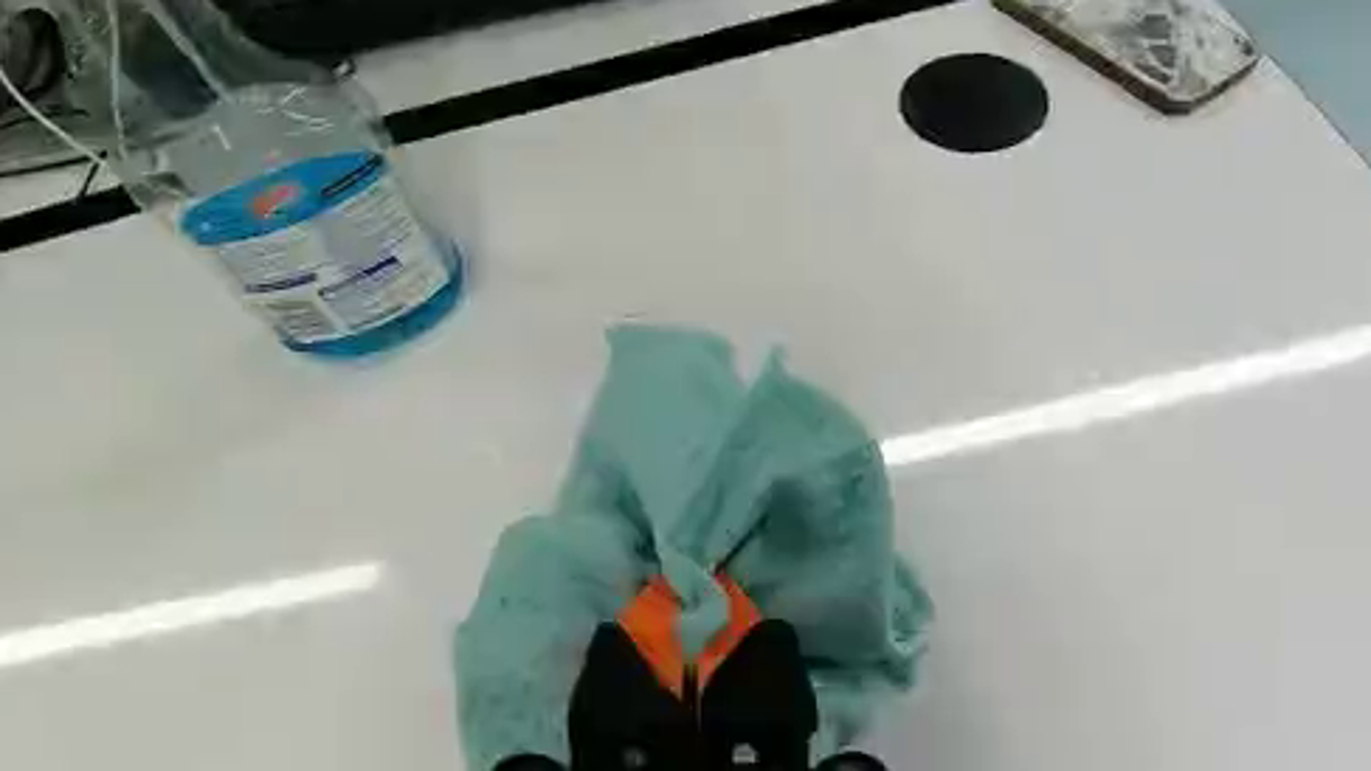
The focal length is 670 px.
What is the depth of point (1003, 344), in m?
0.354
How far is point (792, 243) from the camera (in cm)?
39.5
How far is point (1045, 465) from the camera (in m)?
0.325
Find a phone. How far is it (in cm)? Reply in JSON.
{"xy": [1127, 26], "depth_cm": 42.7}
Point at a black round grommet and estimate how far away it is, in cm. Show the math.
Location: (972, 105)
Edges: (899, 102), (1048, 102)
Span in the image = 1048 - 899 = 149 px
Physical span ≈ 9.1 cm
Depth = focal length * physical span / span in the image = 670 * 9.1 / 149 = 40.9 cm
